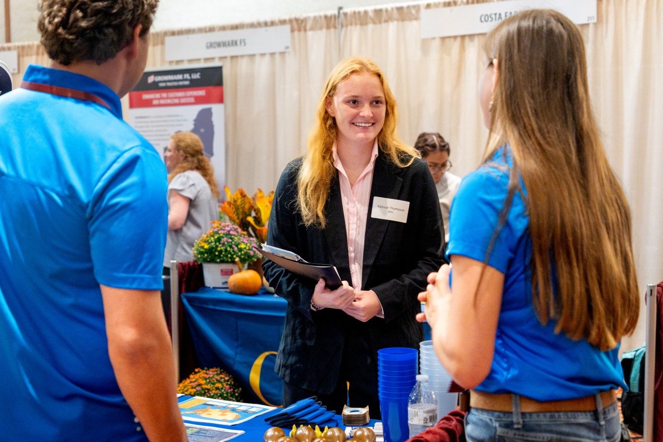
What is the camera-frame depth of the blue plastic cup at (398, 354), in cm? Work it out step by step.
Edge pixels: (377, 355), (417, 355)
Physical size parallel to the image plane ≈ 9.9 cm
Size in the image = 417 - 377 = 40 px
Focal length ≈ 680 px
Distance = focal length · physical size / size in the image = 680 · 9.9 / 40 = 168.3 cm
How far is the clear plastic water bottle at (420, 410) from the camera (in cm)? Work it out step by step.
Edge pixels: (419, 374), (419, 433)
Physical size parallel to the image plane ≈ 13.9 cm
Size in the image = 433 - 374 = 59 px
Distance = focal length · physical size / size in the image = 680 · 13.9 / 59 = 160.2 cm
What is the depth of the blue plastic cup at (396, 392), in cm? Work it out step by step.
Edge pixels: (378, 392), (411, 391)
Physical size parallel to the image plane ≈ 7.9 cm
Size in the image = √((411 - 378)² + (392 - 391)²) = 33 px
Distance = focal length · physical size / size in the image = 680 · 7.9 / 33 = 162.8 cm
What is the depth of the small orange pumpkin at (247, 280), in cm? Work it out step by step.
Edge pixels: (227, 282), (262, 282)
Physical size parallel to the image plane ≈ 20.0 cm
Size in the image = 262 - 227 = 35 px
Distance = focal length · physical size / size in the image = 680 · 20.0 / 35 = 388.6 cm
